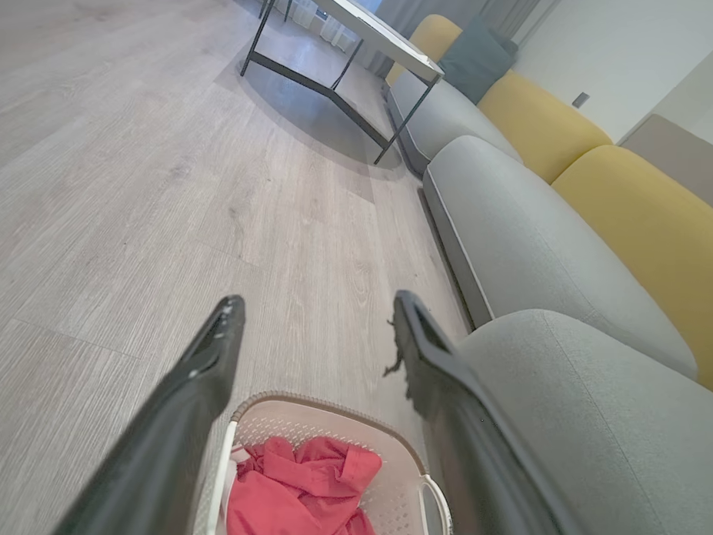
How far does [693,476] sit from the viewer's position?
1.697 ft

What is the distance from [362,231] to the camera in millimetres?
1268

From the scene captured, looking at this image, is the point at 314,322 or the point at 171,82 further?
the point at 171,82

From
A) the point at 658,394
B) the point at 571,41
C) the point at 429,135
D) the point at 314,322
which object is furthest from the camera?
the point at 571,41

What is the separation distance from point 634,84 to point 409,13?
7.293 feet

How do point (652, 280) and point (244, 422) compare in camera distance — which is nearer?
point (244, 422)

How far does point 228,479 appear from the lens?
17.34 inches

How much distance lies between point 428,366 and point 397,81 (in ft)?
9.955

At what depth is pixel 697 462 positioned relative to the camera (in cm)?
54.3

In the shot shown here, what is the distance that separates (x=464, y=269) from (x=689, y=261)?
0.790m

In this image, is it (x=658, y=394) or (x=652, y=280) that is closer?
(x=658, y=394)

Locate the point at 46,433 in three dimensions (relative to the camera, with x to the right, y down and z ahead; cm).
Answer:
(-38.6, 20.8, 43.7)

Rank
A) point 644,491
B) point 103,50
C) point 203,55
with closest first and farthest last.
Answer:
point 644,491, point 103,50, point 203,55

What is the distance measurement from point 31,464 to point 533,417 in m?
0.678

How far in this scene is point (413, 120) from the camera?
7.140ft

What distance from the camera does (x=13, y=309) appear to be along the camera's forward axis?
505 millimetres

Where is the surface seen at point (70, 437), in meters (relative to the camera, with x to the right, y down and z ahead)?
(-0.363, 0.217, 0.449)

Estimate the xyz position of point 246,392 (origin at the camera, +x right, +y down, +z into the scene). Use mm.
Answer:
(-186, 210, 627)

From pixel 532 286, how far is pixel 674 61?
2073 mm

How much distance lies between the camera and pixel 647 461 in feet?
1.651

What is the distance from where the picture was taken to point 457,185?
5.112 ft

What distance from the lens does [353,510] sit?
20.49 inches

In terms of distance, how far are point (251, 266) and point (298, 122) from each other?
101.4 cm
